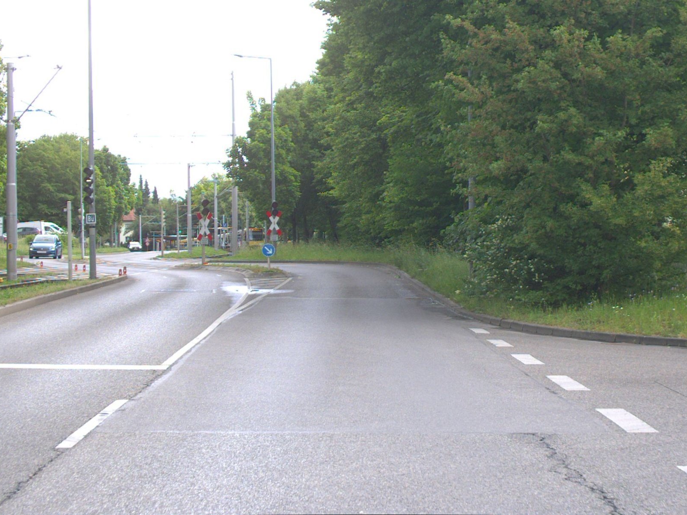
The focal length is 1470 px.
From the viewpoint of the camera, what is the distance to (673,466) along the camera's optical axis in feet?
31.5

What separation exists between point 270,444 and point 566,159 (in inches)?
597

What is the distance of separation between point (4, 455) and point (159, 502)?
212 cm

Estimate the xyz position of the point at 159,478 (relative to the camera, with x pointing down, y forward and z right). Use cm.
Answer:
(137, 918, -115)

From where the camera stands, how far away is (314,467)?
9543 mm

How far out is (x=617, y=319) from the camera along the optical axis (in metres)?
23.2

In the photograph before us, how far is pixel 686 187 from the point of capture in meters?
23.6

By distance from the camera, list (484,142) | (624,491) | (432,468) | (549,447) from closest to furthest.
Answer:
(624,491) → (432,468) → (549,447) → (484,142)

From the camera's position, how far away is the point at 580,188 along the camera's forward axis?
25565 mm

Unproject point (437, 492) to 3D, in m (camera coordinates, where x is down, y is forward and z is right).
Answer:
(1.38, 8.72, 0.56)

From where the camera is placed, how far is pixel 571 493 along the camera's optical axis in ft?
28.4

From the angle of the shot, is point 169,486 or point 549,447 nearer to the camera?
point 169,486

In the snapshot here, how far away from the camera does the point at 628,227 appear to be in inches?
972

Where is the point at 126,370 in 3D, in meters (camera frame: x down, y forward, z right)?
(1.25, 16.46, -2.42)

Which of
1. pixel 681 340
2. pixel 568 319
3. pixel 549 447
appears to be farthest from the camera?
pixel 568 319

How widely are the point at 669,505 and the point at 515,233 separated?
1852 cm

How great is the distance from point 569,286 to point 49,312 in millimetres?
9312

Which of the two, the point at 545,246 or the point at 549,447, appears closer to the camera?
the point at 549,447

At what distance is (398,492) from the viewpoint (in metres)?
8.60

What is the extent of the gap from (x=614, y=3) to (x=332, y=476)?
58.3 feet

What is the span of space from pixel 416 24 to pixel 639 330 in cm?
1118

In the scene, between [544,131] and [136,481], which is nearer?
[136,481]

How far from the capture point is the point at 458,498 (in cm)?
853
